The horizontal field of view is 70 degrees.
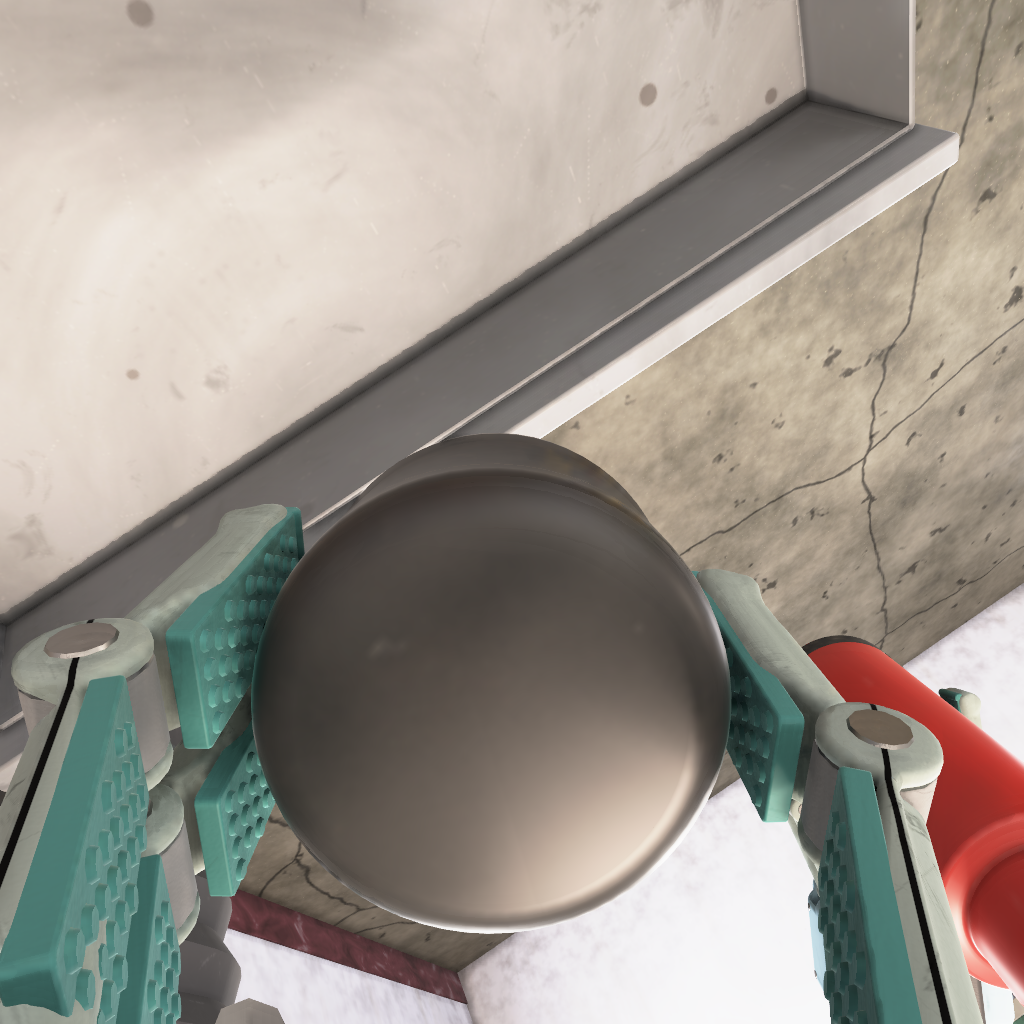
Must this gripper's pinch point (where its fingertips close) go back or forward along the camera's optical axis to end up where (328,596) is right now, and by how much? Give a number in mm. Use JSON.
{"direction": "back", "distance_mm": 35}

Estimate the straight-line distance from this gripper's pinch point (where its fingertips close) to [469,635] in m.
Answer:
0.035

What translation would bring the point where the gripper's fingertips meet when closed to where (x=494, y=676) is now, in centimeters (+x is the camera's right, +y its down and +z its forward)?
(0.1, -0.3, -3.3)

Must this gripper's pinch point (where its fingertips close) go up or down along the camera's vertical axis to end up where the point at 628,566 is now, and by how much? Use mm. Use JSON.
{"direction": "up", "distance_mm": 18}

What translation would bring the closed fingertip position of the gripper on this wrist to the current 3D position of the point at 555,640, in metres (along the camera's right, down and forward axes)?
(0.009, -0.008, -0.034)

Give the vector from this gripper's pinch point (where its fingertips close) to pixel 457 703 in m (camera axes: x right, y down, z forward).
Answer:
(-0.004, 0.001, -0.033)

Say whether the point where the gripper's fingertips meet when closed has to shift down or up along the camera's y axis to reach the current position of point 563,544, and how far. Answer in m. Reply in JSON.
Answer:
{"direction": "up", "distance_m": 0.021}

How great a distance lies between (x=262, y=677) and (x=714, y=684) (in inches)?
2.42

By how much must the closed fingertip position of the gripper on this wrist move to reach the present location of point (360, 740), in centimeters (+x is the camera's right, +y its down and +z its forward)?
(-1.7, 0.6, -3.2)

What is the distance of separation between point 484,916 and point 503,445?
77mm

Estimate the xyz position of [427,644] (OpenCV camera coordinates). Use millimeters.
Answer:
(-11, 18, 96)

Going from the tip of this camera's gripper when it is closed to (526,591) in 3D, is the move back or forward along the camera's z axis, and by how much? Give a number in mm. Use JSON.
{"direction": "back", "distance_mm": 35}

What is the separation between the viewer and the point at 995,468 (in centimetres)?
242.9

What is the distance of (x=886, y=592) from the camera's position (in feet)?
8.618

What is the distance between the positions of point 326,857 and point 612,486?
7.7cm

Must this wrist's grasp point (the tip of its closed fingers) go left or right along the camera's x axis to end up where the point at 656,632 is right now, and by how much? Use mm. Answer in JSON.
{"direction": "right", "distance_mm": 22}

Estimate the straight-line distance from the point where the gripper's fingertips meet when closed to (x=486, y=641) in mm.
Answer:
35

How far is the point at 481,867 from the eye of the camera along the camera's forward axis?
0.101 m

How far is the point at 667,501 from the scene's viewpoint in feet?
6.004

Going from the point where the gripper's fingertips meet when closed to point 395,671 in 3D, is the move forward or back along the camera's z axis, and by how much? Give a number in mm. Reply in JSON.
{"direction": "back", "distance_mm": 34}
